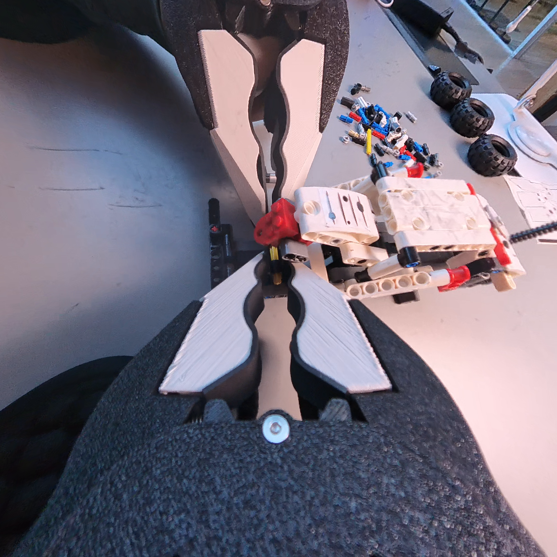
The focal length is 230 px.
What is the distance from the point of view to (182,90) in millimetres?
227

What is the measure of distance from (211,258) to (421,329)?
178mm

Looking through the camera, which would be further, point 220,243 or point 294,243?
point 220,243

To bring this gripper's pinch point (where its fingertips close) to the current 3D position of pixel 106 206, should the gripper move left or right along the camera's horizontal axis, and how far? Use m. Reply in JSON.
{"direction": "left", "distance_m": 0.122}

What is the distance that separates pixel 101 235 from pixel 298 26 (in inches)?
6.61

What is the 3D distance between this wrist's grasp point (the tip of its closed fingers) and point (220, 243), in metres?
0.041

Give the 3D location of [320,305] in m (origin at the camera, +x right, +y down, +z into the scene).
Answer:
(0.017, 0.011, 0.094)

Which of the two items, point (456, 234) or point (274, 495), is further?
point (456, 234)

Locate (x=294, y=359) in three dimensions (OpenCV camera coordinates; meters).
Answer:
(0.005, 0.026, 0.073)

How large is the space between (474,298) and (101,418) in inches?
11.14

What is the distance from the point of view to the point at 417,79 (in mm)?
359

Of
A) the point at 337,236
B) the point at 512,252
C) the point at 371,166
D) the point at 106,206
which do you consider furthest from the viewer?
the point at 371,166

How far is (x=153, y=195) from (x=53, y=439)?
154 mm

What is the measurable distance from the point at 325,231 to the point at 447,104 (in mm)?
401

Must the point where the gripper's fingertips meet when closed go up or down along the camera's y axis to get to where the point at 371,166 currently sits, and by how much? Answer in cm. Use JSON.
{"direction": "up", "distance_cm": 10.9}

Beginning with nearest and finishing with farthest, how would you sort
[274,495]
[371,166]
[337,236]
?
[274,495]
[337,236]
[371,166]

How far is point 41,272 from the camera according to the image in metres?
0.141

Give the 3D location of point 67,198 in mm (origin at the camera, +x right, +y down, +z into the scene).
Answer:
(-146, -55, 162)

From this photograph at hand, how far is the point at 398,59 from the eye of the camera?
0.370 metres

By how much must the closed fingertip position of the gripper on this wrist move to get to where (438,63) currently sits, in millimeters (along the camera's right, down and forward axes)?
(275, -355, 249)

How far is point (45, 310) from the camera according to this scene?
0.135m

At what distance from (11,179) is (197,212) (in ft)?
0.392

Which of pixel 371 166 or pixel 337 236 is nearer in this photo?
pixel 337 236

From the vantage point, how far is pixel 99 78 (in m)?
0.207

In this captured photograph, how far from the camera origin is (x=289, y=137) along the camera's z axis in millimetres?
130

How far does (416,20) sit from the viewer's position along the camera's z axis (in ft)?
1.434

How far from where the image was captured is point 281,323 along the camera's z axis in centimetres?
16.7
